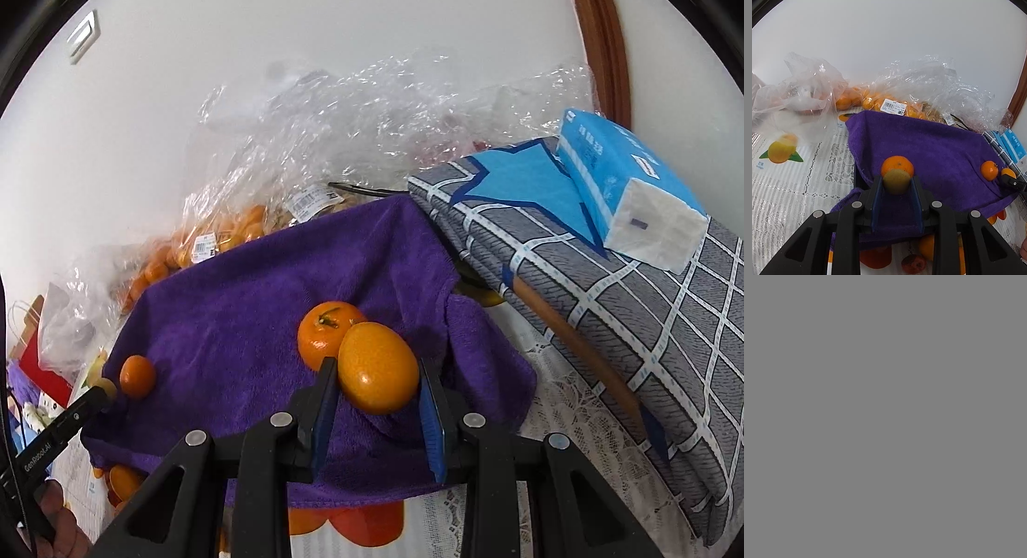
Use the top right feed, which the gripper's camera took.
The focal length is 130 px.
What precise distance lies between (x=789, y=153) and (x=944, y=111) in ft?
1.217

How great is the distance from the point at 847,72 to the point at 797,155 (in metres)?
0.277

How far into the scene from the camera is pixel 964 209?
14.8 cm

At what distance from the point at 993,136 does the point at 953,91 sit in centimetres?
19.0

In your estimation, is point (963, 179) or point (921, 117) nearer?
point (963, 179)

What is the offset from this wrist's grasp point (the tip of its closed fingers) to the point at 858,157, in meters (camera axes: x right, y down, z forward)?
(-0.042, -0.022, 0.018)

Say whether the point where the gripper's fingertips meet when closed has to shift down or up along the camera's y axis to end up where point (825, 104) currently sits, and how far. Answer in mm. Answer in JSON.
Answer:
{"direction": "up", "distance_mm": 92}

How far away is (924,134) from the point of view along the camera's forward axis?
10.68 inches

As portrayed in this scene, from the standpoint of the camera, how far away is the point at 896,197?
14.8 cm

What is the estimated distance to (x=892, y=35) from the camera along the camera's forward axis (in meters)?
0.287

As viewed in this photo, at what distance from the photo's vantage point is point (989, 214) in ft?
0.412

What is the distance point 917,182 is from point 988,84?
55.7 cm

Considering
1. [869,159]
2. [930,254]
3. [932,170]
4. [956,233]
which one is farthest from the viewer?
[932,170]

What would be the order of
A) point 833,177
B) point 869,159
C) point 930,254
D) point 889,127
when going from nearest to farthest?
point 930,254 < point 833,177 < point 869,159 < point 889,127

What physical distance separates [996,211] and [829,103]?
1.038ft

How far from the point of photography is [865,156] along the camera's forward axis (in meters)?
0.164

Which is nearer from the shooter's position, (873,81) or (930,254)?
(930,254)

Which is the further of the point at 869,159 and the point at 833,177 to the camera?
the point at 869,159

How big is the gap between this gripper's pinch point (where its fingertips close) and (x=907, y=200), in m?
0.043

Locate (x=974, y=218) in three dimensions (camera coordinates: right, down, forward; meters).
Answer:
(0.051, 0.048, 0.055)

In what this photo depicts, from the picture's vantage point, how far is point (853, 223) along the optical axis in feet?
0.193

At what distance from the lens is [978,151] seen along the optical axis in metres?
0.268

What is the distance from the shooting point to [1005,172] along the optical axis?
0.176 meters

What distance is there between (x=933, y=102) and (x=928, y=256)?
1.167ft

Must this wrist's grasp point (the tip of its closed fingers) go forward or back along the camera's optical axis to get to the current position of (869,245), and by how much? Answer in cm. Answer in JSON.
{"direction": "back", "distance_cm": 3.8}

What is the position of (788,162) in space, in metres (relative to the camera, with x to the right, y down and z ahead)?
(-0.152, 0.033, 0.148)

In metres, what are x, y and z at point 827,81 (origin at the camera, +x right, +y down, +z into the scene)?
(-0.089, -0.082, 0.161)
